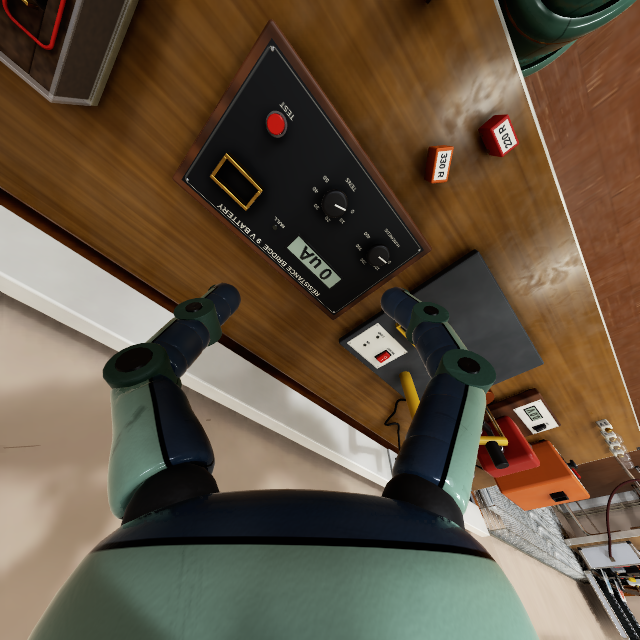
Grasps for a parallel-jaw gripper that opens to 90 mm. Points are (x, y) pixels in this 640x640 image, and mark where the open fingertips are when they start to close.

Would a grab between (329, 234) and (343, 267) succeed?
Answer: No

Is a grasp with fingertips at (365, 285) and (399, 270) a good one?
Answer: No

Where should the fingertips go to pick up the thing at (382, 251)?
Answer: [[359, 259], [394, 242]]

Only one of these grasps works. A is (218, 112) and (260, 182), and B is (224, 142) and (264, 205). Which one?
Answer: B

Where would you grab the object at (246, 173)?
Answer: [[225, 199], [253, 162]]

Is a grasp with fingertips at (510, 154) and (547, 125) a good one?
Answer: No

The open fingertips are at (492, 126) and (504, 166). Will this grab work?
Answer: No

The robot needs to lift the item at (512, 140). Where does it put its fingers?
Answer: [[477, 150], [512, 120]]

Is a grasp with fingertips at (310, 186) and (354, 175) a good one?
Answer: No

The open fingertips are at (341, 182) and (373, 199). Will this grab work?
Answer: No

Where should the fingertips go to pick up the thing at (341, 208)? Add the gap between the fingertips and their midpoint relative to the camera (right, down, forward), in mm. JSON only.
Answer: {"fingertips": [[313, 204], [356, 196]], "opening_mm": 53, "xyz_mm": [18, -148, 314]}

